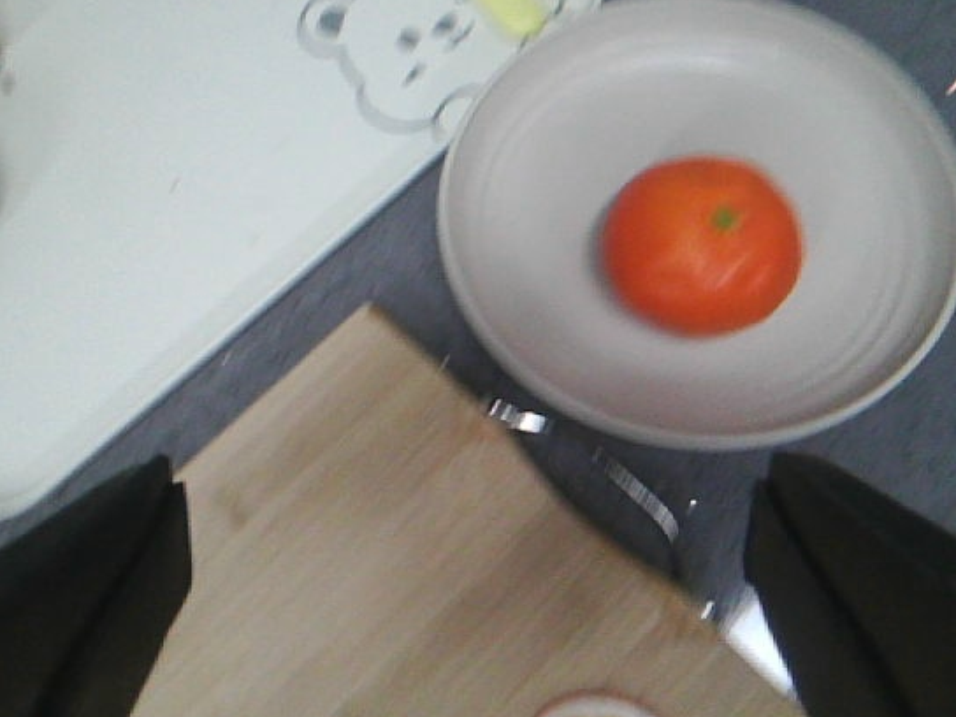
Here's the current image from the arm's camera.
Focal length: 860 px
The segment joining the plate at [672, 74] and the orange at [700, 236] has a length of 10.6 cm.
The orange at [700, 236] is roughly 6.9 cm across.
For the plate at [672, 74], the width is 19.1 cm.
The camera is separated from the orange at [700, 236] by 29.7 cm.
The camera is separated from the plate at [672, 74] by 37.1 cm.
